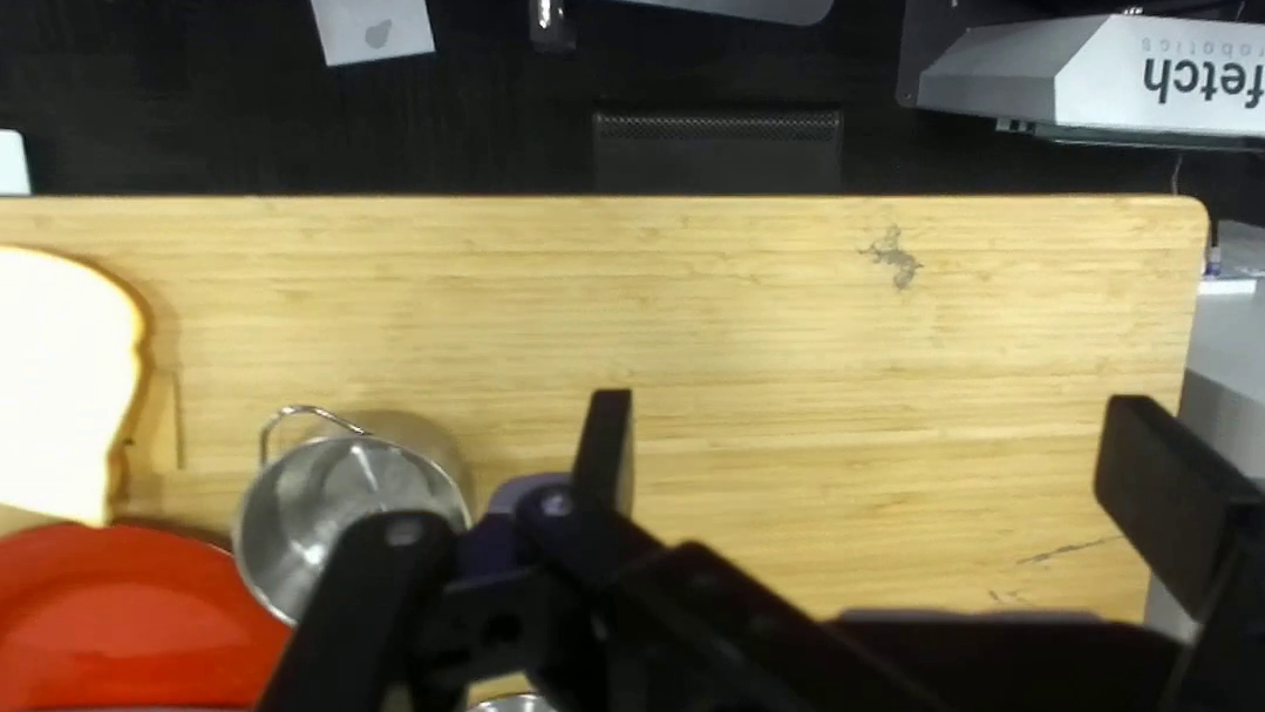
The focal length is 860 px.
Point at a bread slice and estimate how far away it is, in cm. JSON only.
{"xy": [53, 321], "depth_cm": 44.2}
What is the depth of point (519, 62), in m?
1.252
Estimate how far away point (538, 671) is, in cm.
11.6
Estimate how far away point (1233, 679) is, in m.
0.076
